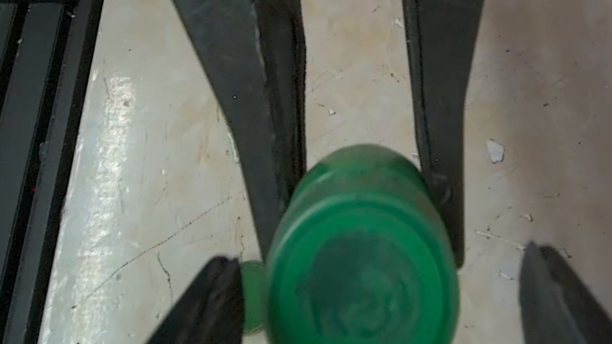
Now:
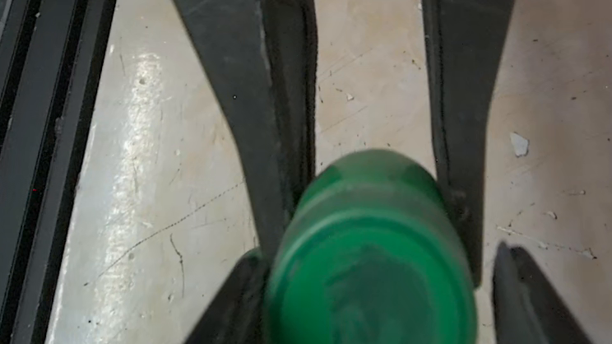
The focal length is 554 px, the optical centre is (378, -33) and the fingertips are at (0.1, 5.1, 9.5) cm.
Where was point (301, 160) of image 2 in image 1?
[293, 157]
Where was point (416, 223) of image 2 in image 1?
[403, 205]
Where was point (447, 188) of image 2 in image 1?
[430, 172]
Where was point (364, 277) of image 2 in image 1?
[355, 255]
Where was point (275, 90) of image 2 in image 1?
[270, 86]
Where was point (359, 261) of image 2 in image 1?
[351, 240]
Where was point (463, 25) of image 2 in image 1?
[439, 19]
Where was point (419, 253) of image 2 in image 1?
[405, 232]
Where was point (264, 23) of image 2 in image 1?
[258, 24]
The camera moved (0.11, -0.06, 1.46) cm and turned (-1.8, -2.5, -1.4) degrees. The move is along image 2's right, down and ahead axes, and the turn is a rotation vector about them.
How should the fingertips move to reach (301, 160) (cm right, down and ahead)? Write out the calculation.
In image 1: (293, 157)
Lens distortion: small
With the camera's turn undone = (293, 157) rotated by (1.8, 2.5, 1.4) degrees = (314, 135)
Parallax in y = 135 - 160 = -25 px
Pixels from centre = 135 - (-33) = 168 px
Depth = (focal length * move down - pixels from centre * move ahead) / parallax = (554 * (-0.06) - 168 * 1.46) / (-25) = (-33.24 - 245.28) / (-25) = -278.52 / (-25) = 11.1 cm
Right of the camera ~ -1.5 cm
Down from the camera ~ 3.6 cm
From the fingertips = (right, down, depth) - fingertips = (-1.5, 3.6, 11.1) - (0.1, 5.1, 9.5) = (-1.6, -1.5, 1.6) cm
If I closed now, would that point be between the fingertips? no
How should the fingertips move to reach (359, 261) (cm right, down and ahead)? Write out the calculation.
In image 1: (351, 240)
Lens distortion: small
With the camera's turn undone = (351, 240) rotated by (1.8, 2.5, 1.4) degrees = (369, 218)
Parallax in y = 218 - 261 = -43 px
Pixels from centre = 218 - (-33) = 251 px
Depth = (focal length * move down - pixels from centre * move ahead) / parallax = (554 * (-0.06) - 251 * 1.46) / (-43) = (-33.24 - 366.46) / (-43) = -399.7 / (-43) = 9.3 cm
Right of the camera ~ -0.3 cm
Down from the camera ~ 4.6 cm
From the fingertips = (right, down, depth) - fingertips = (-0.3, 4.6, 9.3) - (0.1, 5.1, 9.5) = (-0.4, -0.5, -0.2) cm
If I closed now, would that point be between the fingertips? yes
